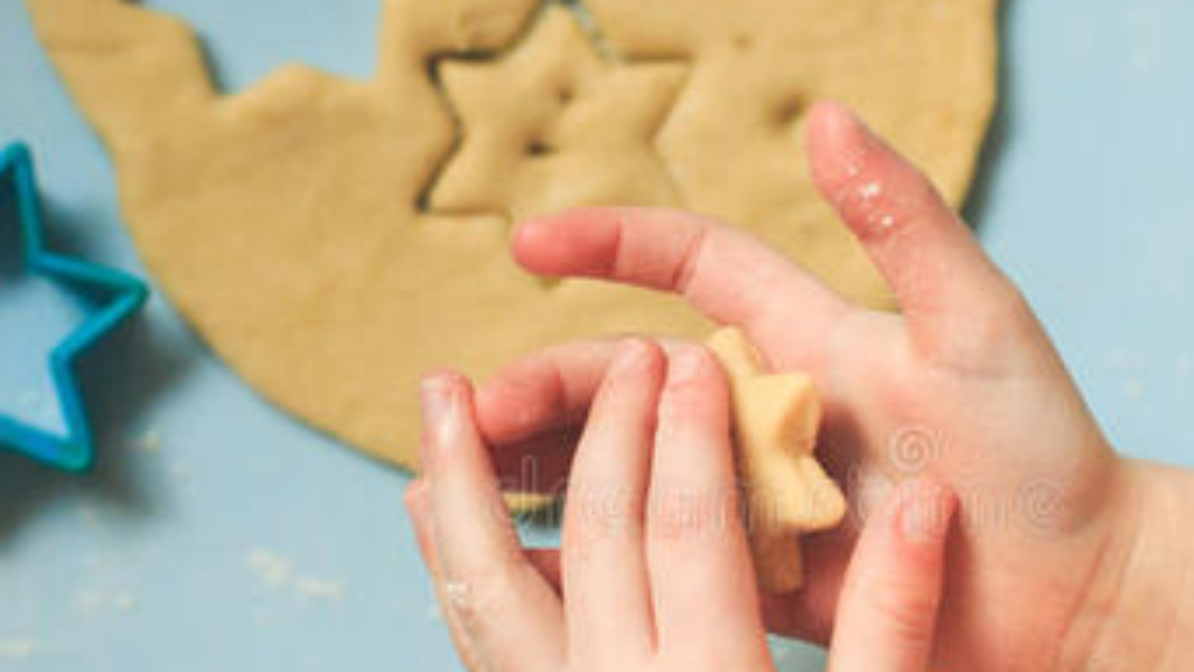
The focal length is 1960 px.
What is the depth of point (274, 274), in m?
0.408
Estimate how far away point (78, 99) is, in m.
0.411
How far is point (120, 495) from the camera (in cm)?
41.3
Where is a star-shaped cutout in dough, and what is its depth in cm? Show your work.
Pixel: (554, 127)
Edge pixels: (439, 173), (677, 99)
Span in the image = sqrt((677 - 439)^2 + (173 - 99)^2) = 249 px
Physical span: about 5.3 cm
Distance = focal length * physical span / span in the image = 1960 * 5.3 / 249 = 41.7 cm
